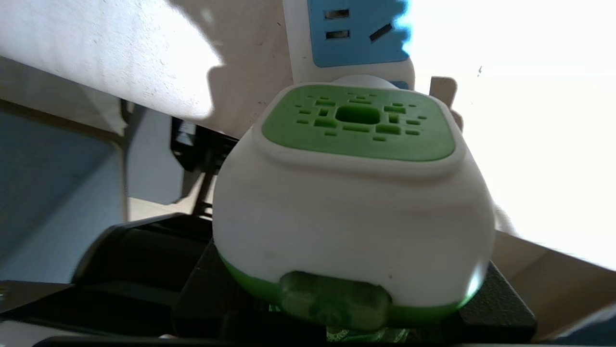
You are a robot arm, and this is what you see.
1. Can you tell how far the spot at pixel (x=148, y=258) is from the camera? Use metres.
0.40 metres
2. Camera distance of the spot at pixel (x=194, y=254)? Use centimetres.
41 centimetres
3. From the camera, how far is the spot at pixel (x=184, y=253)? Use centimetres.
41 centimetres
